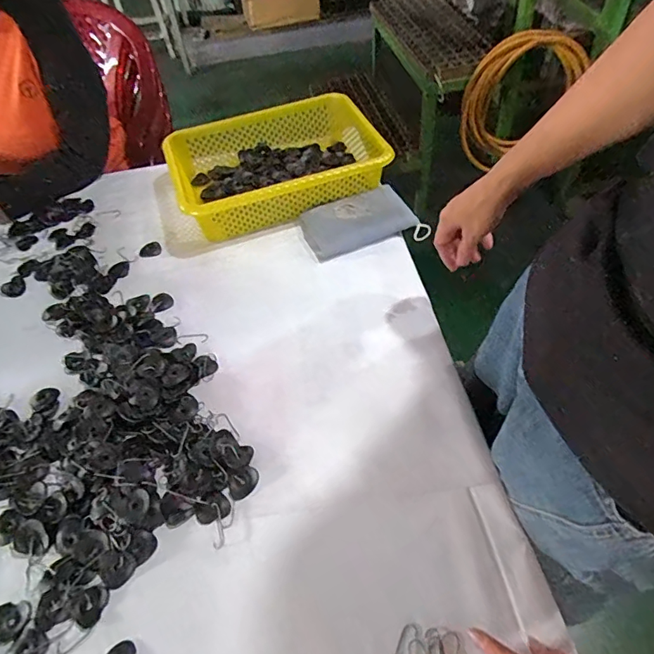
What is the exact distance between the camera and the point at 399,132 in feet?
6.218

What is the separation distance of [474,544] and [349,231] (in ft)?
1.584

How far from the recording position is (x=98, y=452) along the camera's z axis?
55.5cm

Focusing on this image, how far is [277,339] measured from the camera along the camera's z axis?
0.668 meters

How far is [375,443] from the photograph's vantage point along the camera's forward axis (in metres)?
0.558

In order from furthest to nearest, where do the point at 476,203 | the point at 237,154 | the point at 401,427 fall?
the point at 237,154 → the point at 401,427 → the point at 476,203

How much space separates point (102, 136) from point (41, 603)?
38.95 inches

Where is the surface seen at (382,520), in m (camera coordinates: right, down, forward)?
(0.058, 0.202, 0.504)

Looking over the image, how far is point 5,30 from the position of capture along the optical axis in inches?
32.89

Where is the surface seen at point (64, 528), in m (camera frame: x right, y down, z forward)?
(-0.278, 0.214, 0.512)

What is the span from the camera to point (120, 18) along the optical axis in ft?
4.041

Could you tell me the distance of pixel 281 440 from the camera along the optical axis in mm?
566

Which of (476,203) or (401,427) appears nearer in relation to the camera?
(476,203)

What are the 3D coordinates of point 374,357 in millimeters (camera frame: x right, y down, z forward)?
(62, 41, 639)

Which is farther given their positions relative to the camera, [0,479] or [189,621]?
[0,479]

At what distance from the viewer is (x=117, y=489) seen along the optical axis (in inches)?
20.73

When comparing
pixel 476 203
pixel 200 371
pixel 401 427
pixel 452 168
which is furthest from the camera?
pixel 452 168

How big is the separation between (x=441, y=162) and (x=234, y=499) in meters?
1.292

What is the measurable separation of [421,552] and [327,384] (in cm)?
22.2

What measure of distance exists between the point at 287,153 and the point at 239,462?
61.3 centimetres

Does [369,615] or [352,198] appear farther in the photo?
[352,198]

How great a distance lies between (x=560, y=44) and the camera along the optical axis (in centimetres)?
127.4

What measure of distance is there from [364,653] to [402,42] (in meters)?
2.035
